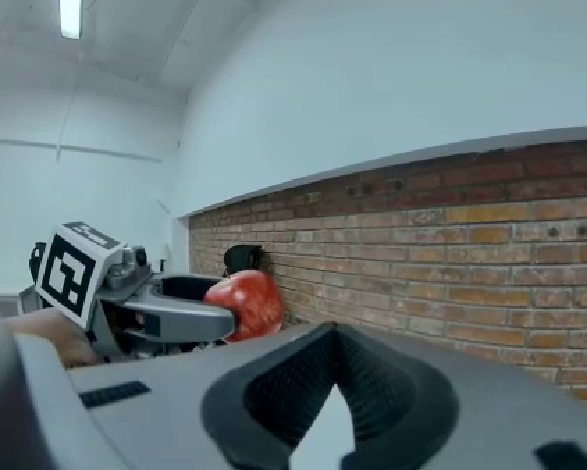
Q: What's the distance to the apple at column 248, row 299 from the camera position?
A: Somewhere near 0.191 meters.
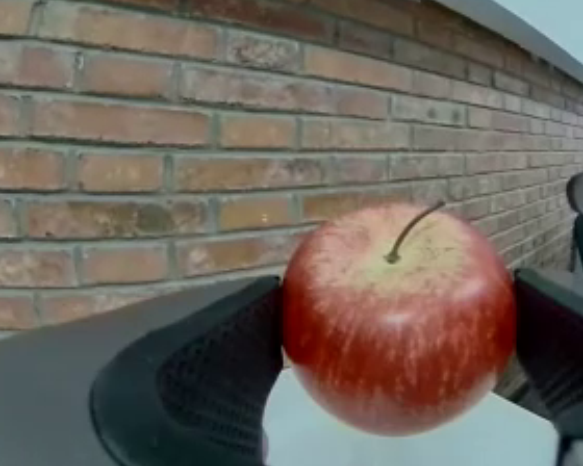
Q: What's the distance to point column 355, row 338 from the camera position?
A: Somewhere near 0.075 meters.
